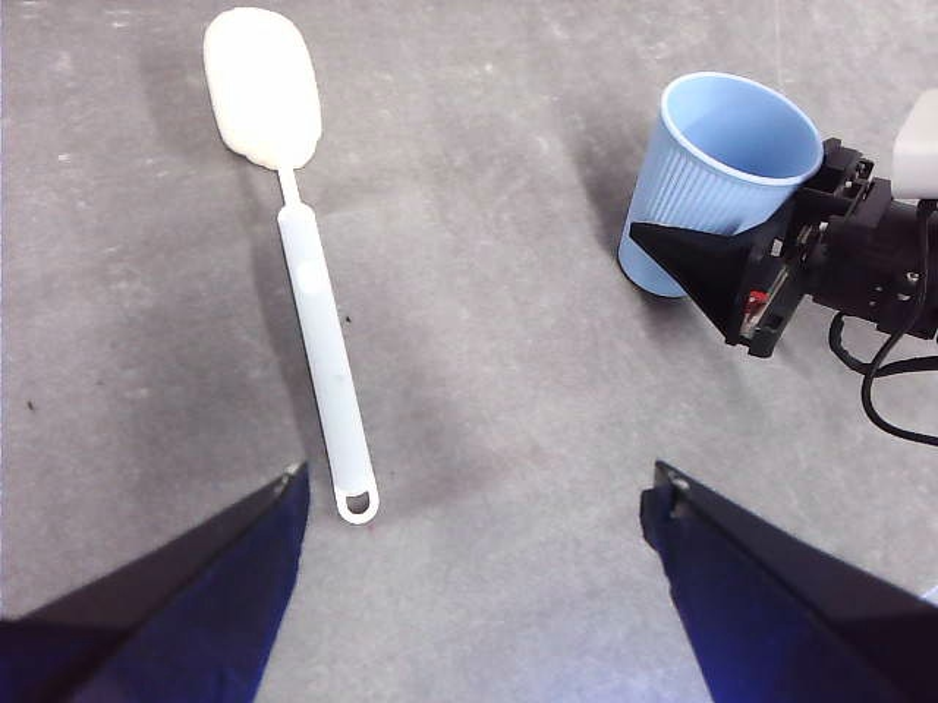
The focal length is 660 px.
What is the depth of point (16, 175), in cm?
33.4
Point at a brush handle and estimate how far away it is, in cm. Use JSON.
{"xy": [343, 431], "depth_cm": 31.5}
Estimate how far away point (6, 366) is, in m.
0.297
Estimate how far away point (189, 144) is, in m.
0.369
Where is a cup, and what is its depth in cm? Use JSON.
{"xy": [735, 147], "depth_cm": 36.9}
